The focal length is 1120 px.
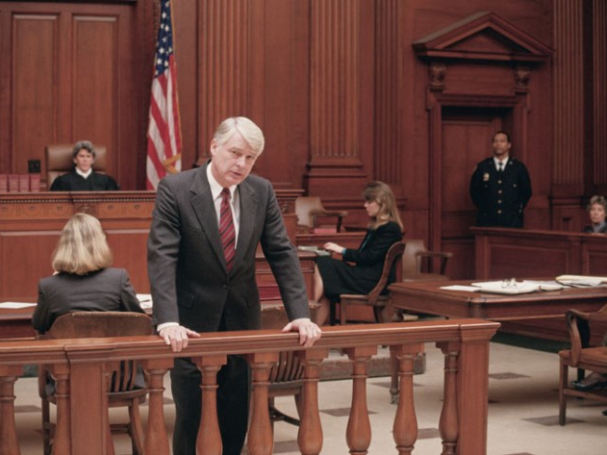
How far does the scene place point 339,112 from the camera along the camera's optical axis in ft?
40.7

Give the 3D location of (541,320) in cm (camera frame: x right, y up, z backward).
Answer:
(216, -85, -1017)

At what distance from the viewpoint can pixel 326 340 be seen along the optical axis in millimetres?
3885

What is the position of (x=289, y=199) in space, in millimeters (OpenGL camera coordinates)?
(-122, 235, -9414)

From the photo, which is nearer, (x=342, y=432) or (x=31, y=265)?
(x=342, y=432)

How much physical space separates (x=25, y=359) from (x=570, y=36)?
11.5m

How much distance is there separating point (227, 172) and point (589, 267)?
6.73 meters

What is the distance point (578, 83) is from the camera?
1390 centimetres

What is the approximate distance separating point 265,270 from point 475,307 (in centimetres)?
210

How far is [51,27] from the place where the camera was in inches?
451

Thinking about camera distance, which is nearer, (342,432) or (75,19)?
(342,432)

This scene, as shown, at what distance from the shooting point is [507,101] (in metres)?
13.5

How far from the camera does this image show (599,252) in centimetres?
990

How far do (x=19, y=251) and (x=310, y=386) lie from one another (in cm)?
544

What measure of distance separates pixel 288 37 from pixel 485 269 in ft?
10.9

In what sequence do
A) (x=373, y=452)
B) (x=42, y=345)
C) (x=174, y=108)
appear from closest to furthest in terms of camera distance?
(x=42, y=345) → (x=373, y=452) → (x=174, y=108)

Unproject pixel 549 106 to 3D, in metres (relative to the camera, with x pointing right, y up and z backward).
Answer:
(3.05, 1.50, -13.83)

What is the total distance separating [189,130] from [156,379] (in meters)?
8.33

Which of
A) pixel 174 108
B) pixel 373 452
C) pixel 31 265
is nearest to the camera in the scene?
pixel 373 452

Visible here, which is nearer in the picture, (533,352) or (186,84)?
(533,352)

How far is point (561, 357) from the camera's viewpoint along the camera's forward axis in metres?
6.93

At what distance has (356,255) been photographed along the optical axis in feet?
29.9

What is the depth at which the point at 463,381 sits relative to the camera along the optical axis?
4073 mm
